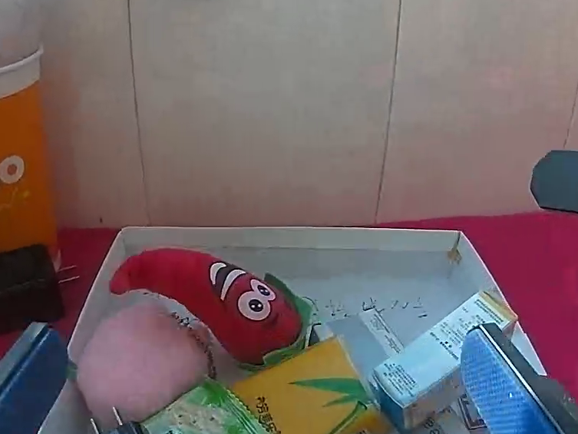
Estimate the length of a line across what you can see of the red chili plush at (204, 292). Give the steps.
Actual size ≈ 9.8 cm
Endpoints: (136, 255), (296, 342)
Size in the image = √((296 - 136)² + (342 - 255)²) = 182 px
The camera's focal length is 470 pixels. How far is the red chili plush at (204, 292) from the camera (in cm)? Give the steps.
Distance from the camera = focal length × actual size / size in the image = 470 × 9.8 / 182 = 25.3 cm
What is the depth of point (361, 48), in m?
0.34
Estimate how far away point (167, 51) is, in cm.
32.5
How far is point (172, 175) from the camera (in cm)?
37.3
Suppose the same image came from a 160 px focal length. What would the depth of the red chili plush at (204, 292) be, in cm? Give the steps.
Distance from the camera = focal length × actual size / size in the image = 160 × 9.8 / 182 = 8.6 cm
